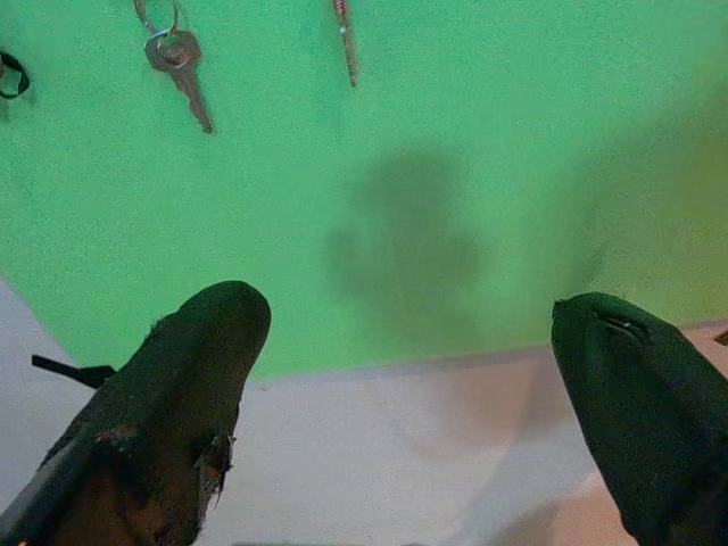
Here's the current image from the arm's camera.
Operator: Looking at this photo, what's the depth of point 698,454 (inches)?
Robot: About 2.4 inches.
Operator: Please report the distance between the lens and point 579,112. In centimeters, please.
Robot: About 23.9 centimeters.
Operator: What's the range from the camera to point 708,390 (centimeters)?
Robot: About 6.5 centimeters.
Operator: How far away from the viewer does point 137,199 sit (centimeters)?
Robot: About 27.6 centimeters.
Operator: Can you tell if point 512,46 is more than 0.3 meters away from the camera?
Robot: No.
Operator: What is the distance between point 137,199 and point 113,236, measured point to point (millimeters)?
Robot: About 37 millimeters.
